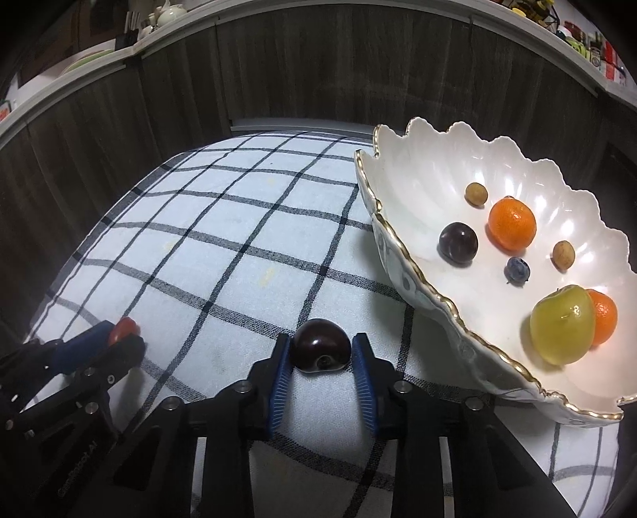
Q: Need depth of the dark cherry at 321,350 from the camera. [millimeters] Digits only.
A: 108
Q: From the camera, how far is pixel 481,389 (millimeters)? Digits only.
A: 105
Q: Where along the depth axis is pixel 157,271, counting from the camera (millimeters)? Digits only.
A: 159
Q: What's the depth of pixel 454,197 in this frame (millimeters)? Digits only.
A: 204
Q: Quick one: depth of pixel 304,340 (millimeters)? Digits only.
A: 110
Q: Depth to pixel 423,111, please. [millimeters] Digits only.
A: 421
